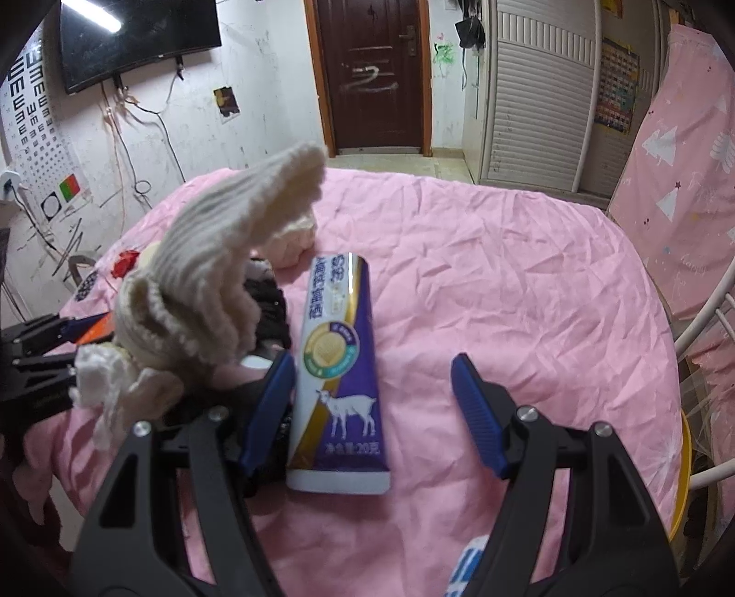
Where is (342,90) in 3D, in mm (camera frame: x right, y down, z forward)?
(-244, -1602, 1857)

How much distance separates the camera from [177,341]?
7.5cm

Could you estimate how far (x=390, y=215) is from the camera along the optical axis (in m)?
0.228

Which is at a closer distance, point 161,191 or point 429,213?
point 429,213

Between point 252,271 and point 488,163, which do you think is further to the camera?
point 488,163

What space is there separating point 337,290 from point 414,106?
2311 mm

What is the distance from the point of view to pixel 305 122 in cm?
204.8

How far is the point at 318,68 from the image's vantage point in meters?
1.673

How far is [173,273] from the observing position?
6.1cm

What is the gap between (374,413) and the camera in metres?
0.104

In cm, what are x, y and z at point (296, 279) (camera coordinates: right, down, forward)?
(-5.1, -0.7, 18.5)

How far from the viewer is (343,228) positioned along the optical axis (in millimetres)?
220

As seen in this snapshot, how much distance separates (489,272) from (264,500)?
0.183m

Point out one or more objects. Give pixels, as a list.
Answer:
- white chair (695, 330)

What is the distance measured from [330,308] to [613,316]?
178 mm

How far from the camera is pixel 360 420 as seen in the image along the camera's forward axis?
0.102 meters

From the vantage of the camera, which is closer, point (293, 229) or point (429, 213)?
point (293, 229)

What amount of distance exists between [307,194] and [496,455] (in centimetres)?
8.7
